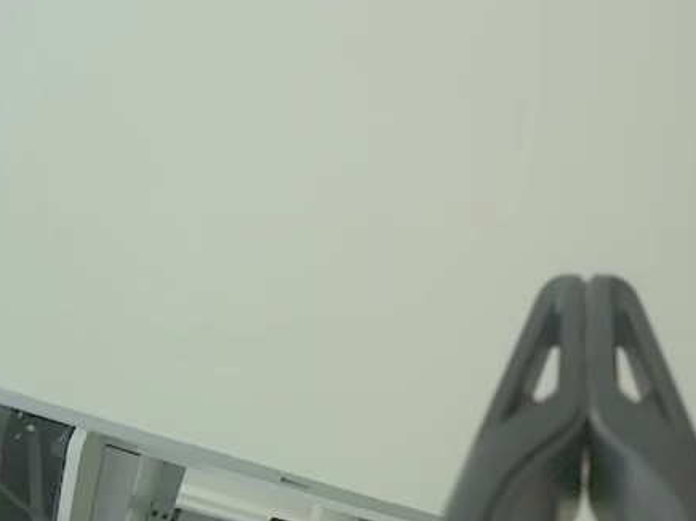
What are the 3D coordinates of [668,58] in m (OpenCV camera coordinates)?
(0.262, -0.173, 0.618)

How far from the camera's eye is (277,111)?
72.3cm

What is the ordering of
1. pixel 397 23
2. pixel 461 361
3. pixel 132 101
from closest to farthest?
pixel 397 23 < pixel 132 101 < pixel 461 361

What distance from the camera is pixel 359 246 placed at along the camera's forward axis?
0.783 m

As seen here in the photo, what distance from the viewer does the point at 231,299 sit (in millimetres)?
847

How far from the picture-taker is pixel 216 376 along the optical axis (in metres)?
0.907

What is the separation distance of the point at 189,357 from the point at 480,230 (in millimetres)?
344

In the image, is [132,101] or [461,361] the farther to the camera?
[461,361]

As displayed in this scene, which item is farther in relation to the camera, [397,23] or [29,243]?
[29,243]

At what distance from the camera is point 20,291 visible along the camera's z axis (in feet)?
2.918

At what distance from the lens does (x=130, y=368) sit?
3.024 feet

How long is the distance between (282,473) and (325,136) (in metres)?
0.443

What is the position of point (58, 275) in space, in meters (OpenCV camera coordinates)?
(-0.270, 0.015, 0.869)

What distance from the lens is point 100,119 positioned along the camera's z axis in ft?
2.504

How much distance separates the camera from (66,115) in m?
0.769

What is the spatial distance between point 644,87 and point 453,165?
185mm

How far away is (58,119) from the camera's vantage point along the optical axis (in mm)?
772

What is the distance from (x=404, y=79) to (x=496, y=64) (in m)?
0.080

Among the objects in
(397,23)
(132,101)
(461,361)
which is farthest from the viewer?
(461,361)

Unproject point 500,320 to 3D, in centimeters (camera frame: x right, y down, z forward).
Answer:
(15.2, 6.3, 80.0)

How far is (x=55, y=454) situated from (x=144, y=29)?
70.3cm

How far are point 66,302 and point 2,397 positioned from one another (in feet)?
0.541
